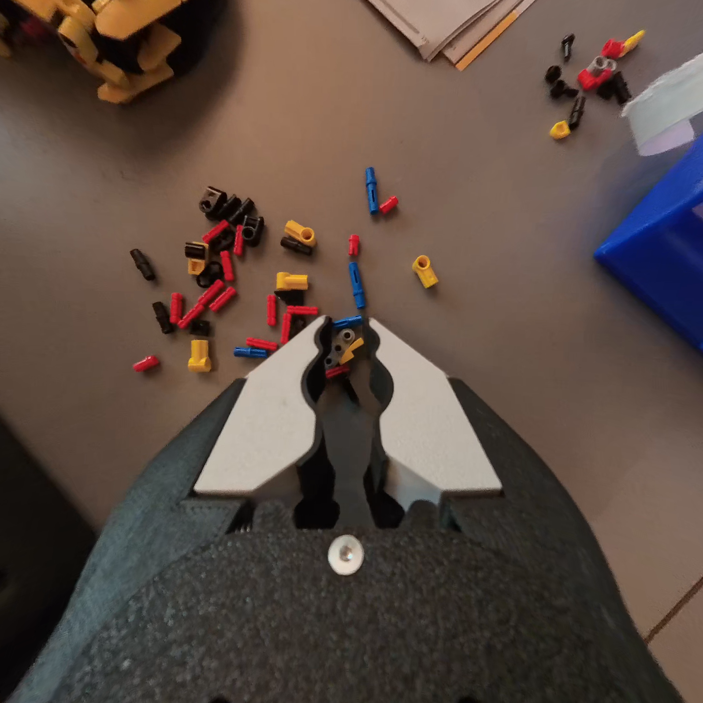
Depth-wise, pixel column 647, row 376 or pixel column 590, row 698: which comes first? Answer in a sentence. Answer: Comparing pixel column 647, row 376 and pixel column 590, row 698, the smaller distance from the camera belongs to pixel column 590, row 698.
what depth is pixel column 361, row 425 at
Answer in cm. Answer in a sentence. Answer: The picture puts pixel column 361, row 425 at a depth of 15.2cm.
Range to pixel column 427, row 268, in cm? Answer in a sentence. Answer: The picture puts pixel column 427, row 268 at a depth of 15.1cm.
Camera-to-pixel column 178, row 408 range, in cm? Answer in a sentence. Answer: The camera's distance to pixel column 178, row 408 comes out to 14.9cm.
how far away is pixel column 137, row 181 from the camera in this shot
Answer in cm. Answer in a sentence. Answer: Pixel column 137, row 181 is at a depth of 15.5cm.
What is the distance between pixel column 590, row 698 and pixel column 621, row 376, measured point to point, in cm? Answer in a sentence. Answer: The distance from pixel column 590, row 698 to pixel column 621, row 376 is 17.0cm.
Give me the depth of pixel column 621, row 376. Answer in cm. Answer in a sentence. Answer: From the viewpoint of this photo, pixel column 621, row 376 is 15.9cm away.
